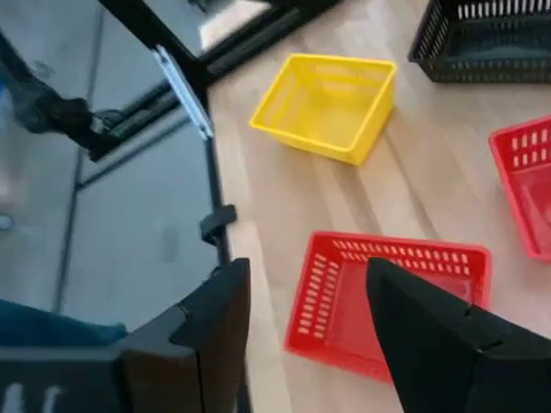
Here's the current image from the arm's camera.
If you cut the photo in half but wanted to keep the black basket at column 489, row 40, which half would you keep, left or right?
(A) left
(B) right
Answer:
(B)
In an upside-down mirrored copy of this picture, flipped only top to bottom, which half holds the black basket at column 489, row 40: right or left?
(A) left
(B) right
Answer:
(B)
